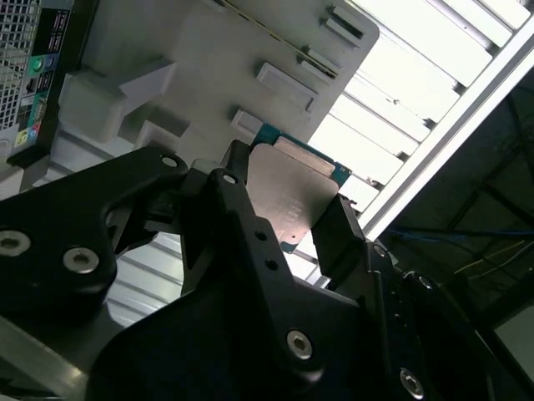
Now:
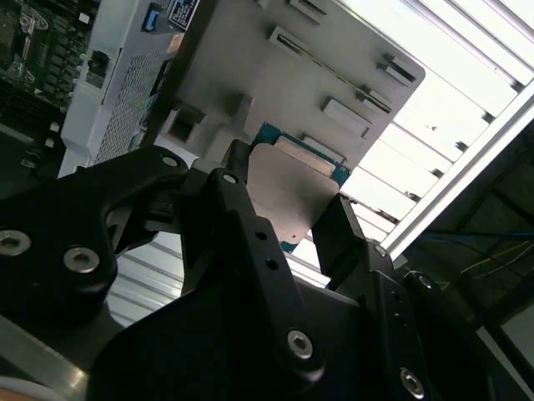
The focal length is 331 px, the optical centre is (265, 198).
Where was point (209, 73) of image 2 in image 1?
[118, 31]
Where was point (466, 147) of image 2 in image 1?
[435, 124]
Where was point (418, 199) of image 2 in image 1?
[381, 187]
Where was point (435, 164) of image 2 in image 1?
[399, 145]
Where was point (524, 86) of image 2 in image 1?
[500, 48]
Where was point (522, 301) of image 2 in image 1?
[516, 303]
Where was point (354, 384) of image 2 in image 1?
on the gripper
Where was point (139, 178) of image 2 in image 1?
on the gripper
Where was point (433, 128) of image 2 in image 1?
[395, 101]
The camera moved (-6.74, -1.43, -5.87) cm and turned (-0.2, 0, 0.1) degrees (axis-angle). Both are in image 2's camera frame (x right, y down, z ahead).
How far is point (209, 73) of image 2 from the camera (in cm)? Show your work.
In image 1: (118, 31)
Lens distortion: small
Corrected for the turn = (118, 31) rotated by (0.2, 0, -0.1) degrees = (117, 30)
Shift in x = 117 - 209 = -92 px
Pixels from centre = 117 - 265 = -148 px
Depth = (focal length · move right - pixels from centre · move ahead) / shift = (331 · (-6.74) - (-148) · (-5.87)) / (-92) = (-2230.94 - 868.76) / (-92) = -3099.7 / (-92) = 33.7 cm
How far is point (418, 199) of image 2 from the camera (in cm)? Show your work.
In image 1: (381, 187)
Lens distortion: small
Corrected for the turn = (381, 187) rotated by (0.2, 0, -0.1) degrees = (381, 186)
Shift in x = 381 - 418 = -37 px
Pixels from centre = 381 - 265 = 116 px
Depth = (focal length · move right - pixels from centre · move ahead) / shift = (331 · (-6.74) - 116 · (-5.87)) / (-37) = (-2230.94 - (-680.92)) / (-37) = -1550.02 / (-37) = 41.9 cm
